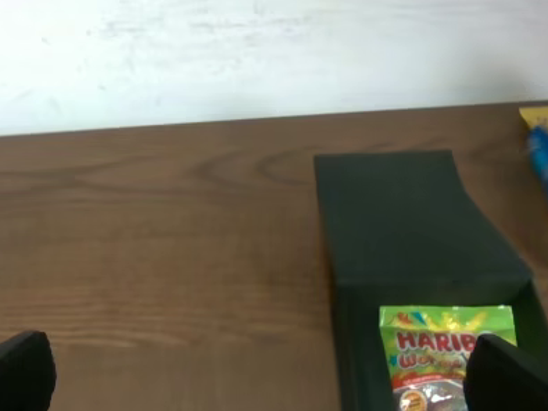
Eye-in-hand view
1. The surface at 171,118 or the surface at 287,396: which one is farther away from the camera? Tell me briefly.
The surface at 171,118 is farther.
2. Is the surface at 72,171 farther from the camera than the surface at 258,324? True or false?
true
3. How far back from the lens is the surface at 17,42? Tell me briefly.
Roughly 24.5 inches from the viewpoint.
4. How far is the surface at 146,206 from where the picture was taken? Tell me briefly.
Around 24.5 inches.
5. What's the camera depth reading for the surface at 525,56? Tell me briefly.
It's about 26.9 inches away.
